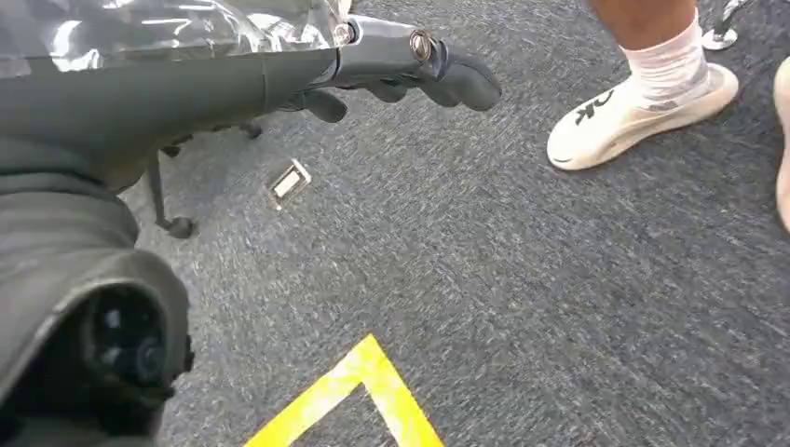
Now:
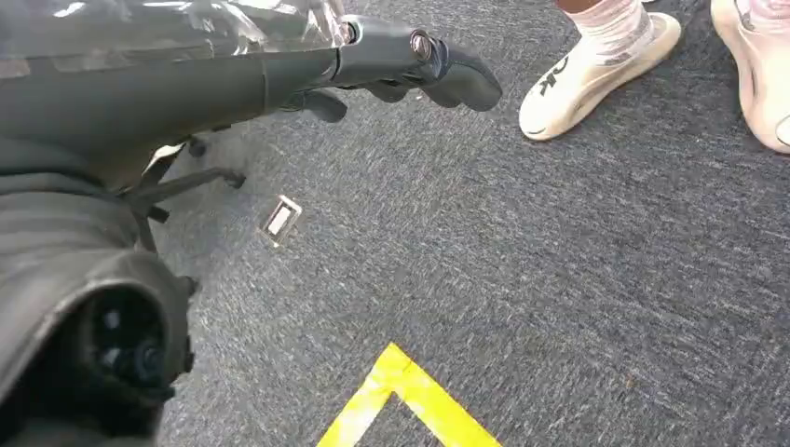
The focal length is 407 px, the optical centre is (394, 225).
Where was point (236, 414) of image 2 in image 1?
[208, 364]
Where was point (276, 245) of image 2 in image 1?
[278, 208]
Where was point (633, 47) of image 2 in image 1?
[683, 97]
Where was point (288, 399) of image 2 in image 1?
[260, 363]
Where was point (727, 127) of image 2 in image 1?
[756, 204]
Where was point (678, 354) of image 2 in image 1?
[645, 419]
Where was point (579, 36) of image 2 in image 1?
[629, 73]
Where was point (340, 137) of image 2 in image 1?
[364, 113]
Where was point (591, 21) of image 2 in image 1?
[644, 62]
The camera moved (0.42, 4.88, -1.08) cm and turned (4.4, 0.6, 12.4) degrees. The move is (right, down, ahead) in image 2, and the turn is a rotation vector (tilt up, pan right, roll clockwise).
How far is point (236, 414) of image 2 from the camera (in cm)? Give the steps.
Match in image 1: (208, 364)
Lens distortion: small
Without the rotation = (208, 364) rotated by (-4.4, -0.6, -12.4) degrees = (235, 440)
Parallax in y = 440 - 414 = 26 px
Pixels from centre = 440 - 225 = 215 px
Depth = (focal length * move down - pixels from centre * move ahead) / parallax = (407 * 4.88 - 215 * (-1.08)) / 26 = (1986.16 - (-232.2)) / 26 = 2218.36 / 26 = 85.3 cm
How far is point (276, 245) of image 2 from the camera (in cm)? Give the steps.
Match in image 1: (278, 208)
Lens distortion: small
Without the rotation = (278, 208) rotated by (-4.4, -0.6, -12.4) degrees = (276, 265)
Parallax in y = 265 - 245 = 20 px
Pixels from centre = 265 - 225 = 40 px
Depth = (focal length * move down - pixels from centre * move ahead) / parallax = (407 * 4.88 - 40 * (-1.08)) / 20 = (1986.16 - (-43.2)) / 20 = 2029.36 / 20 = 101.5 cm
